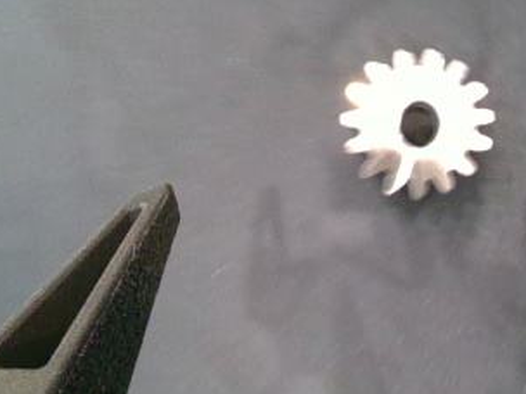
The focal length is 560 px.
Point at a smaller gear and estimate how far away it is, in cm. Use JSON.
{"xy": [416, 116], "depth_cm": 19.7}
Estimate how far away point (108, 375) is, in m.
0.089
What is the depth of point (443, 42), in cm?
21.9
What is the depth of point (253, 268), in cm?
23.7
